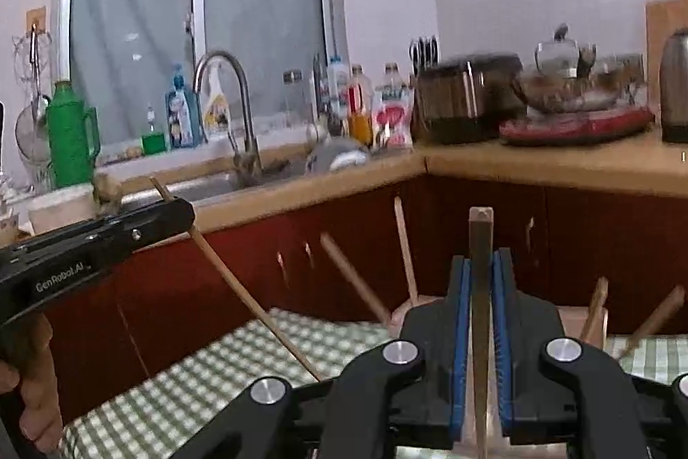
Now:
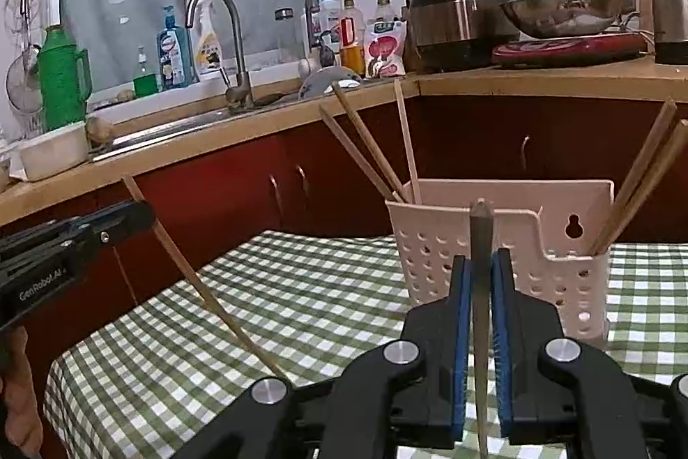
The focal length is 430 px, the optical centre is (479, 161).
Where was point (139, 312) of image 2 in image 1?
[149, 386]
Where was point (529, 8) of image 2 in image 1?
[536, 86]
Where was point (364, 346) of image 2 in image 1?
hidden
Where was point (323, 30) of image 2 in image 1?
[331, 95]
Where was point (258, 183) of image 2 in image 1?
[265, 261]
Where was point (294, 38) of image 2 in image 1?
[302, 100]
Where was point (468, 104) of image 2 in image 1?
[474, 184]
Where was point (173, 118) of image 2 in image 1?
[182, 178]
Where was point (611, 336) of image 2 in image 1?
hidden
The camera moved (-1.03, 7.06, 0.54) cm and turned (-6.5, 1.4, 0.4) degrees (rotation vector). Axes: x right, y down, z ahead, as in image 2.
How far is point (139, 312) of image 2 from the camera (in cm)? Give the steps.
In image 1: (149, 386)
Lens distortion: too large to triangulate
Estimated depth ≈ 43.2 cm
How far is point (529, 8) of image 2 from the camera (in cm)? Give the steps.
In image 1: (536, 86)
Lens distortion: too large to triangulate
Estimated depth ≈ 97.0 cm
